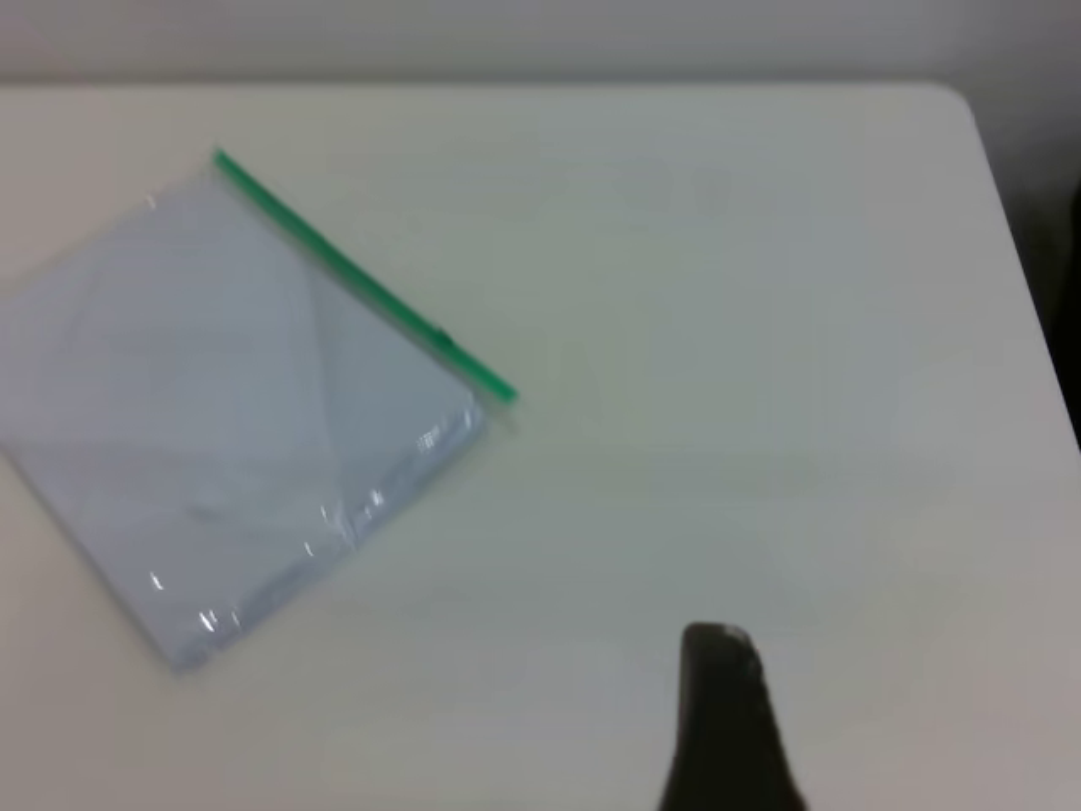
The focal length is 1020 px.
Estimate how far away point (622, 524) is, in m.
0.536
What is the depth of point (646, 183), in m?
0.678
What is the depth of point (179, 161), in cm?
71.8
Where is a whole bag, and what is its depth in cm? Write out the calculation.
Location: (237, 406)
Edges: (58, 516), (365, 274)
Span in the image = sqrt((365 - 58)^2 + (516 - 274)^2) = 391 px
Real span ≈ 22.3 cm
Depth = focal length * real span / span in the image = 1020 * 22.3 / 391 = 58.2 cm
